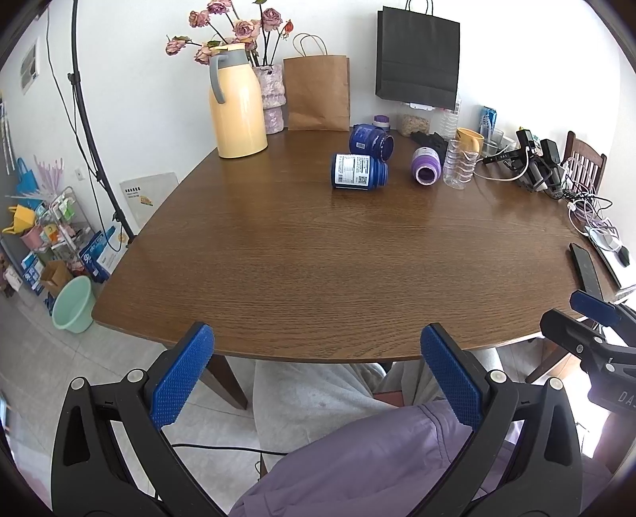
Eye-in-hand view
> Find the depth of the spot at (435, 403).
A: 92.8 cm
B: 47.0 cm
C: 12.0 cm
D: 23.8 cm
D: 23.8 cm
> In this picture, how far from the camera is the spot at (222, 100)?
A: 91.9 cm
B: 46.0 cm
B: 46.0 cm
> Is the spot at (447, 215) or is the spot at (191, 261) the farther one from the camera?
A: the spot at (447, 215)
B: the spot at (191, 261)
A: the spot at (447, 215)
> Is the spot at (155, 142) in front of the spot at (320, 263), as seen from the camera?
A: No
B: Yes
A: No
> How far is the spot at (268, 403) from me, looking through this camera?
A: 67.8 cm
B: 31.4 cm
C: 46.2 cm
D: 21.4 cm
B: 31.4 cm
> Checking: how far is the spot at (320, 263) from the spot at (447, 215)?
A: 25.0 cm
B: 82.4 cm
C: 45.3 cm
D: 13.7 cm
A: 25.0 cm
> What's the 3D distance the spot at (435, 403) to the spot at (191, 261)?
A: 37.9 cm
B: 70.4 cm
C: 131.1 cm
A: 37.9 cm
